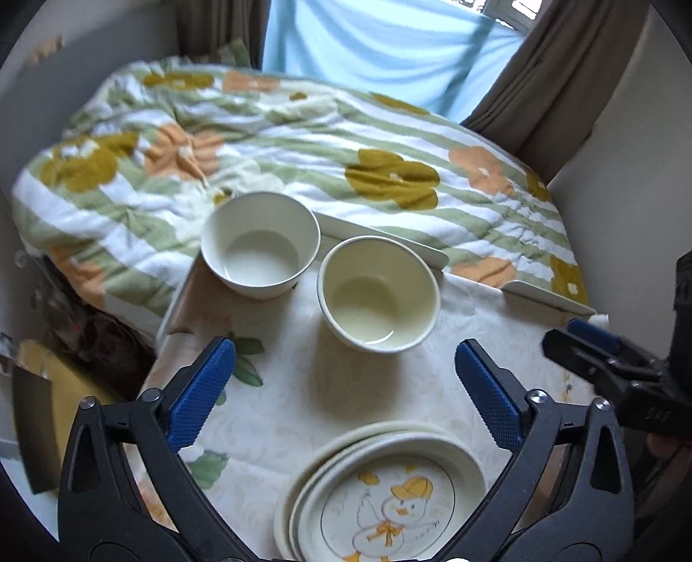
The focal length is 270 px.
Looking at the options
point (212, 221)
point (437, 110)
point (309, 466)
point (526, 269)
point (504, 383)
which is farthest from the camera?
point (437, 110)

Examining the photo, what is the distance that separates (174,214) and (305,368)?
0.483 metres

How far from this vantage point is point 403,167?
0.713 metres

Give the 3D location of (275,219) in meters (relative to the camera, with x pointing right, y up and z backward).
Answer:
(-0.077, 0.051, -0.282)

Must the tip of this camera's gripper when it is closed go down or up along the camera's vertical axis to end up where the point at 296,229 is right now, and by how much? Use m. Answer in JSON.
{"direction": "up", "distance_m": 0.075}

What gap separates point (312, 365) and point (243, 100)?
2.828ft

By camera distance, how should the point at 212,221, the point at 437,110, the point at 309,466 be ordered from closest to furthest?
1. the point at 309,466
2. the point at 212,221
3. the point at 437,110

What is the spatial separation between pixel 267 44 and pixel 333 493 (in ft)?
5.401

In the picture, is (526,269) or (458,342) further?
(526,269)

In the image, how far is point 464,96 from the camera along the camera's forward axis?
1.105 m

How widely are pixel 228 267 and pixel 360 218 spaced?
1.203 feet

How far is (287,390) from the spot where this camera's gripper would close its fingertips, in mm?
135

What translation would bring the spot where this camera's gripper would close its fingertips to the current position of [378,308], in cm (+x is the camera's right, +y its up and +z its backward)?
(3.3, -0.7, -13.8)

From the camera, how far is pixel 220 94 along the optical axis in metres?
0.697

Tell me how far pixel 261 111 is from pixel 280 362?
29.70 inches

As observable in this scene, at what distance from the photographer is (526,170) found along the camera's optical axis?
100.3 centimetres

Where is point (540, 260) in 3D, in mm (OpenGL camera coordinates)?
(626, 19, -693)

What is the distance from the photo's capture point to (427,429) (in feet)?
0.693

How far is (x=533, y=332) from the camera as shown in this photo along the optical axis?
11.96 inches

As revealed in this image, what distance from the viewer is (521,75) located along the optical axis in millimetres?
779

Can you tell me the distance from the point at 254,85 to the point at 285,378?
3.378ft

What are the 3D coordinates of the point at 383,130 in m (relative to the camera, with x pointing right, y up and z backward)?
(0.127, 0.460, -0.816)

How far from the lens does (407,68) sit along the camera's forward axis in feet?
3.414

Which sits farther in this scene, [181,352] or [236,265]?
[236,265]

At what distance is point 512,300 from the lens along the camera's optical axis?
1.048 feet

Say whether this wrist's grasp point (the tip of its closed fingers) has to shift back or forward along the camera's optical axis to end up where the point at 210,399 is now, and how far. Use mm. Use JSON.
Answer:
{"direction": "back", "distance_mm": 51}

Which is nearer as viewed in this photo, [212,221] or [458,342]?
[212,221]
